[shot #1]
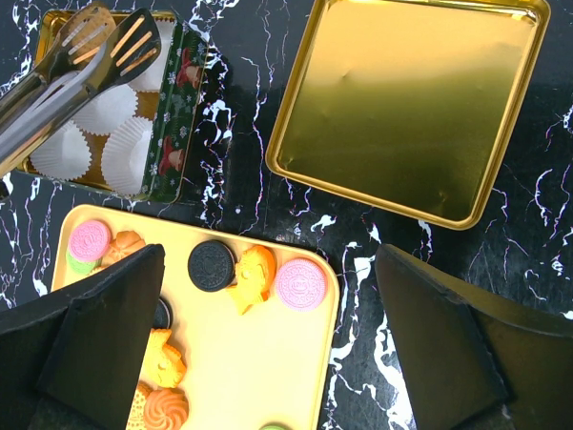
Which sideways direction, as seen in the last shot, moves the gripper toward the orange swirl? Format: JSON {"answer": "left"}
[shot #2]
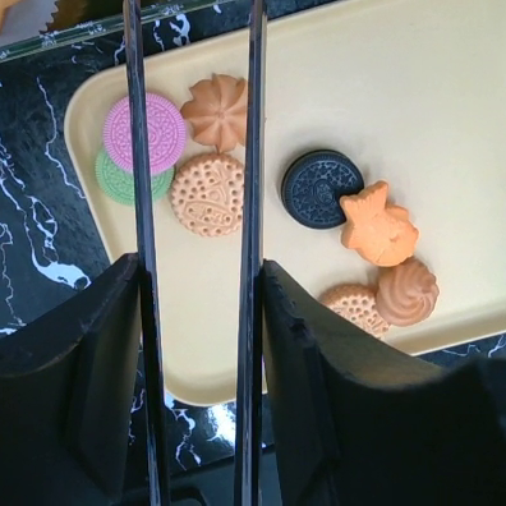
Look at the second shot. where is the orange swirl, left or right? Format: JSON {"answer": "right"}
